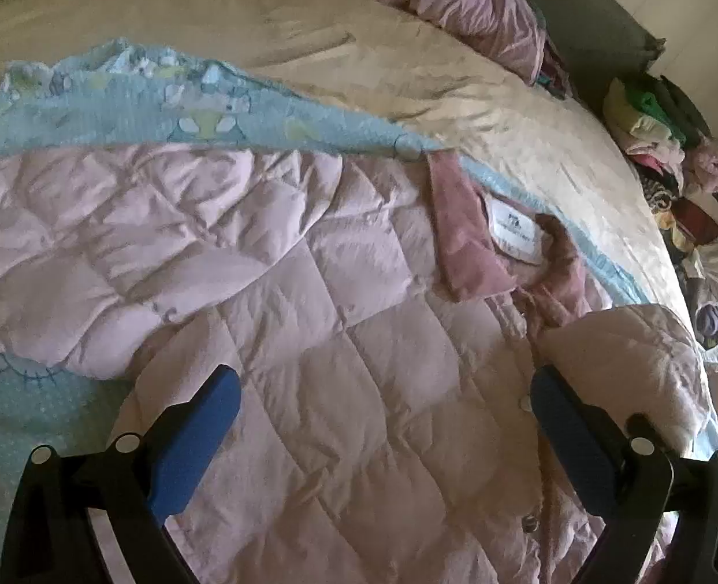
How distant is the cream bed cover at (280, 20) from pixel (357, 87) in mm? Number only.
251

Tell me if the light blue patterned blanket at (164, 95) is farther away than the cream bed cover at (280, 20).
nope

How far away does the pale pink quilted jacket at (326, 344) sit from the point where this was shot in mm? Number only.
211

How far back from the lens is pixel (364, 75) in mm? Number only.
462

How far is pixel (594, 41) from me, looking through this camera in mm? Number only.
1066

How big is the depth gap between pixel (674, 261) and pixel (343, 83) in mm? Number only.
710

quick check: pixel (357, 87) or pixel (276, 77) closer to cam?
pixel (276, 77)

